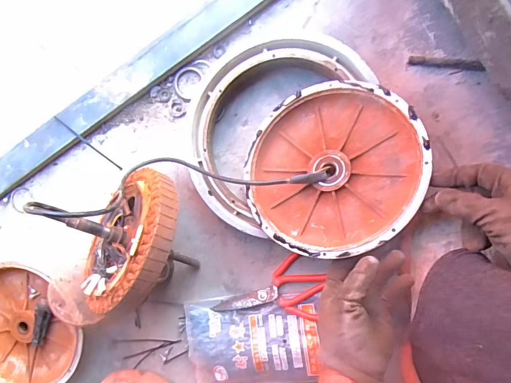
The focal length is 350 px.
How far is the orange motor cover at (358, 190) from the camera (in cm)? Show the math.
Edges: (244, 169), (431, 169)
Actual span ~ 23.8 cm
Span in the image = 431 - 244 = 187 px
Distance = focal length * actual span / span in the image = 350 * 23.8 / 187 = 44.5 cm
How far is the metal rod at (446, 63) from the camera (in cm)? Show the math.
Edges: (407, 60), (483, 65)
Actual span ~ 9.9 cm
Span in the image = sqrt((483 - 407)**2 + (65 - 60)**2) = 76 px
Distance = focal length * actual span / span in the image = 350 * 9.9 / 76 = 45.6 cm
